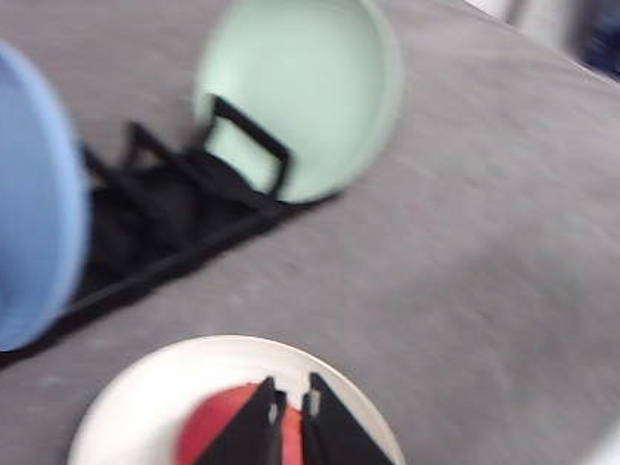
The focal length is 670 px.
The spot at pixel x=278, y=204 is 2.3 cm above the table.
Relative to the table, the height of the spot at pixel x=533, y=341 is 0.0 cm.
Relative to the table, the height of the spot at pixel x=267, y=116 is 5.3 cm.
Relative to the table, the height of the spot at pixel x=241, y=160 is 2.7 cm.
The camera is 41.0 cm above the table.
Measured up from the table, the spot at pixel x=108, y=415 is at 2.1 cm.
